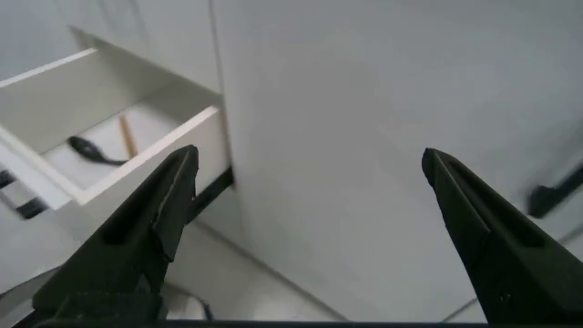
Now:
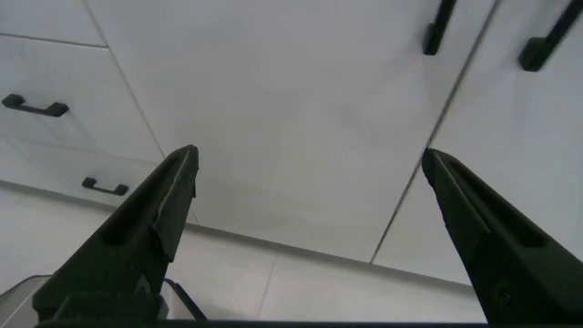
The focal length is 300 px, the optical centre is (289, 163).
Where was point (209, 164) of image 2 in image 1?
[276, 210]
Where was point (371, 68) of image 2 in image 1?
hidden
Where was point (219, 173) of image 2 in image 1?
[281, 220]
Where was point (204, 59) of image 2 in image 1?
[307, 135]
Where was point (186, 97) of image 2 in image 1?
[278, 155]
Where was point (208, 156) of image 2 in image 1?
[277, 204]
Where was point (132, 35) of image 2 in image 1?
[253, 98]
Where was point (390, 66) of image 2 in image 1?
hidden
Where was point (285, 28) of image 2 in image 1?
[391, 140]
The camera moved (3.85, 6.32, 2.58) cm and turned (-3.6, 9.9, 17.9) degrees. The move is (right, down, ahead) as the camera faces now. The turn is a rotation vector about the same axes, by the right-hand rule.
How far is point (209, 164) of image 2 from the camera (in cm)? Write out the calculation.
In image 1: (276, 210)
Lens distortion: small
Without the rotation = (276, 210) rotated by (3.6, -9.9, -17.9) degrees = (237, 202)
Shift in y = 202 - 164 = 38 px
Pixels from centre = 202 - 163 = 39 px
Depth = (focal length * move down - pixels from centre * move ahead) / shift = (300 * 6.32 - 39 * 2.58) / 38 = (1896 - 100.62) / 38 = 1795.38 / 38 = 47.2 cm
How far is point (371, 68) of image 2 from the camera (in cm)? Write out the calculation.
In image 1: hidden, so can't triangulate
Depth ≈ 29.0 cm
